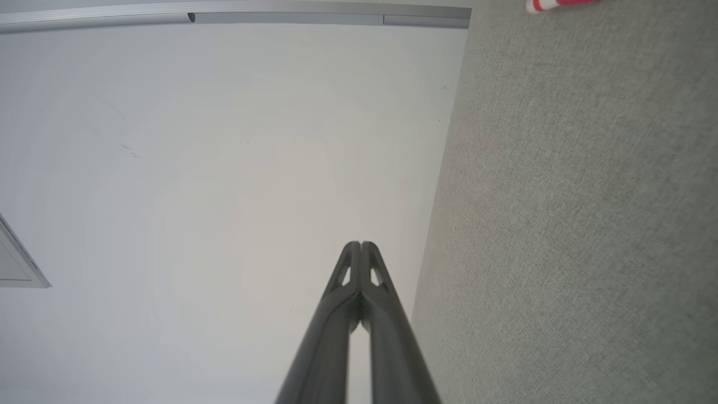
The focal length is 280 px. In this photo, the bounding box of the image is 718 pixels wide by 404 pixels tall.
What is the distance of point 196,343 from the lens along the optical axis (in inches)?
27.41

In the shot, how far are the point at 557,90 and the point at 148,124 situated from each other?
24.59 inches

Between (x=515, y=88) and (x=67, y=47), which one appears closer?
(x=515, y=88)

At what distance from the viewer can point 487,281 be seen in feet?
0.797

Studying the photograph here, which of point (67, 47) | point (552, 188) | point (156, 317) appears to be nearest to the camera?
point (552, 188)

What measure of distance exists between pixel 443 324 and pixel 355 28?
496 millimetres

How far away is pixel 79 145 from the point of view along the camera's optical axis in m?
0.509

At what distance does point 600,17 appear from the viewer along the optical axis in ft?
0.444

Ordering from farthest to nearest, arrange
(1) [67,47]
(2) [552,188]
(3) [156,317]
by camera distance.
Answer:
(3) [156,317], (1) [67,47], (2) [552,188]

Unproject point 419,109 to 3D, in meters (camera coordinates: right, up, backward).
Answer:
(0.118, 0.177, -0.533)

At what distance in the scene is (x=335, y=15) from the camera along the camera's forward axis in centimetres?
47.9

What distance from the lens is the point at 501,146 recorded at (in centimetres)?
22.7

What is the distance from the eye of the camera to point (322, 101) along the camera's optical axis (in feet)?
1.710

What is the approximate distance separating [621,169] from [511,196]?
84 millimetres

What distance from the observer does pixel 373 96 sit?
0.521 metres

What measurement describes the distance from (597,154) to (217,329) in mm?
798

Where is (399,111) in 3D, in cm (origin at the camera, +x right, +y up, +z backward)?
(8.0, 17.3, -53.2)

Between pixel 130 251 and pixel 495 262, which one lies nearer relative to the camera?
pixel 495 262

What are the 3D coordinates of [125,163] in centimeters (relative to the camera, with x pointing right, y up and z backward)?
(-45.8, 7.6, -53.0)

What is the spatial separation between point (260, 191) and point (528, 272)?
0.503m

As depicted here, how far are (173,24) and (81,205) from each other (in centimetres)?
41.6

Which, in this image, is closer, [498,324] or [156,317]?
[498,324]

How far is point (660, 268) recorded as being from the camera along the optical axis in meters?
0.110
